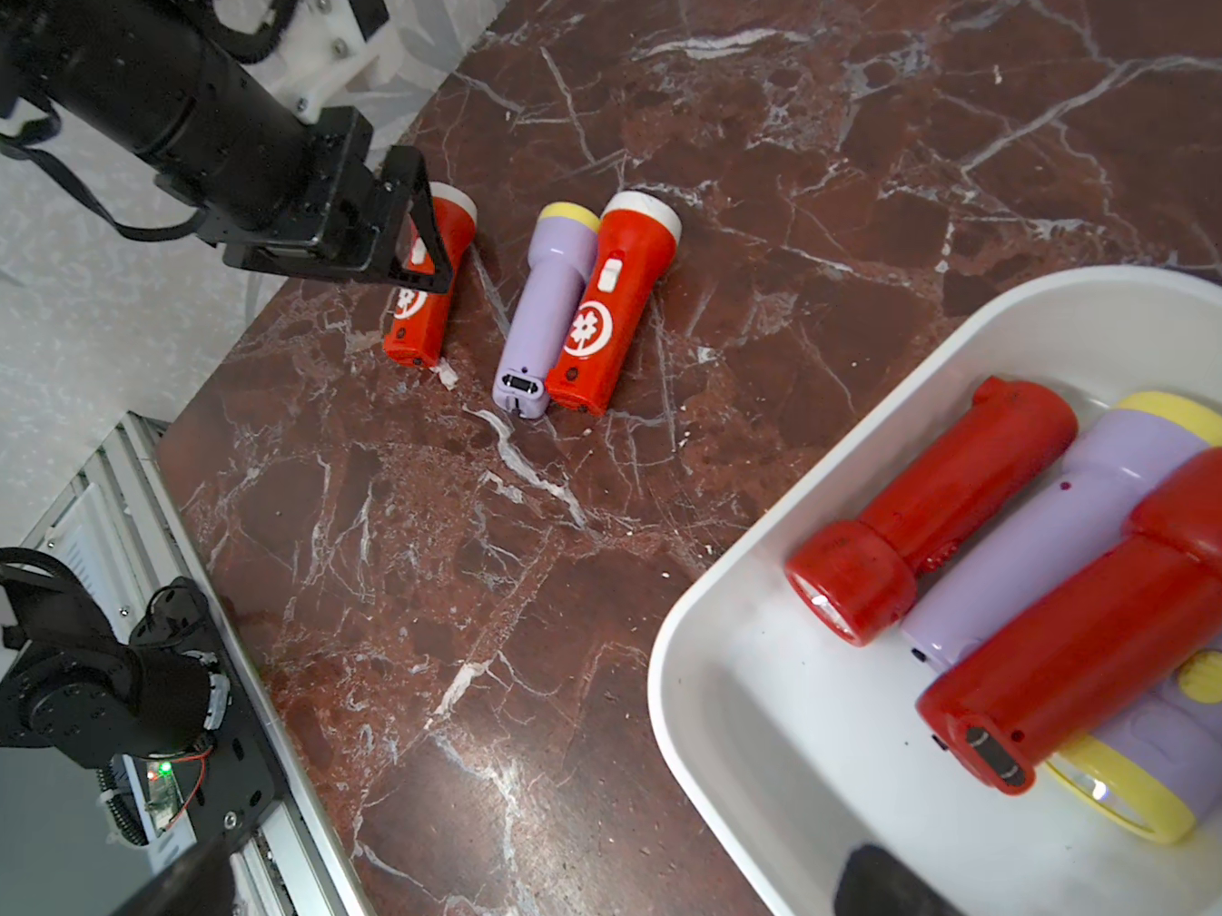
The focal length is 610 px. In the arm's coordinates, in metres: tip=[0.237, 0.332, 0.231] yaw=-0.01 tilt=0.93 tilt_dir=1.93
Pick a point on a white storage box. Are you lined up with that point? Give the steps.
White storage box: at (763, 726)
Going straight down, the gripper lands at: (713, 821)
Offset right in the picture: about 0.016 m
Offset up in the picture: about 0.035 m
Picture right, in the arm's axes = (cos(yaw), sin(yaw)) = (cos(-0.01), sin(-0.01)) = (1.000, -0.010)
Picture up, in the arm's axes = (-sin(yaw), cos(yaw)) = (0.010, 1.000)
Move = offset right * picture right + offset up * picture up = 0.016 * (1.000, -0.010) + 0.035 * (0.010, 1.000) = (0.016, 0.035) m
Target = tip + move = (0.237, 0.332) + (0.016, 0.035) = (0.253, 0.367) m
Length of the move = sqrt(0.016^2 + 0.035^2) = 0.038 m
Lined up (within 0.02 m)? 0.038 >= 0.02, so no
